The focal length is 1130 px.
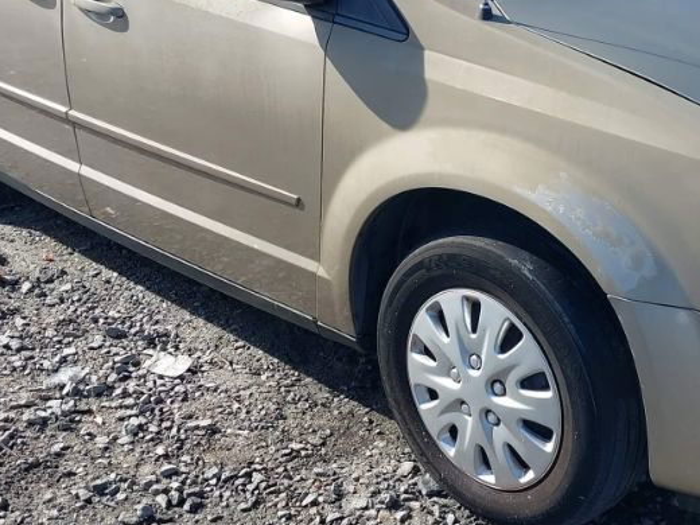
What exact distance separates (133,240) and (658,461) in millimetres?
1912

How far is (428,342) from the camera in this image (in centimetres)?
273

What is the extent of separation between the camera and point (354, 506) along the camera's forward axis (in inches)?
114

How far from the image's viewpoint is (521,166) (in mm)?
2392

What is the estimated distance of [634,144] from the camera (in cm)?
223

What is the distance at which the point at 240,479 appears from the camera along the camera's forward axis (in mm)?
3016

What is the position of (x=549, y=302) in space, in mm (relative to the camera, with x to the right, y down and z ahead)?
(421, 84, 2376)

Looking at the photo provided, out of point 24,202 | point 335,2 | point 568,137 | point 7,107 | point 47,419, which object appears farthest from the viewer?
point 24,202

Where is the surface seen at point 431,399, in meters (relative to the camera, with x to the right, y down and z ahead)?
(0.20, 0.33, 2.80)

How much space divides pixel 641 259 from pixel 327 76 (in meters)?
0.95

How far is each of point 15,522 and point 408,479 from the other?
95cm

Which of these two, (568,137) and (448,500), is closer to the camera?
(568,137)

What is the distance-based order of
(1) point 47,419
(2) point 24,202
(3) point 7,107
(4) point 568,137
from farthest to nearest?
(2) point 24,202 → (3) point 7,107 → (1) point 47,419 → (4) point 568,137

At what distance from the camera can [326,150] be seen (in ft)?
9.26

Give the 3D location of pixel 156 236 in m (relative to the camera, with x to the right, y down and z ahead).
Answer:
(-0.58, -0.08, 3.54)

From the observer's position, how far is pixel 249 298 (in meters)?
3.30

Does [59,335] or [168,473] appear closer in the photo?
[168,473]

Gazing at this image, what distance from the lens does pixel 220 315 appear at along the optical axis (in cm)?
392

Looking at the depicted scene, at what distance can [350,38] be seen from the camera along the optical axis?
2.73 metres

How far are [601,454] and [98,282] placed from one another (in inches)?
91.1

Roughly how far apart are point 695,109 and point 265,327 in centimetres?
196

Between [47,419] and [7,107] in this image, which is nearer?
[47,419]

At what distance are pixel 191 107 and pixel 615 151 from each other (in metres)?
1.35
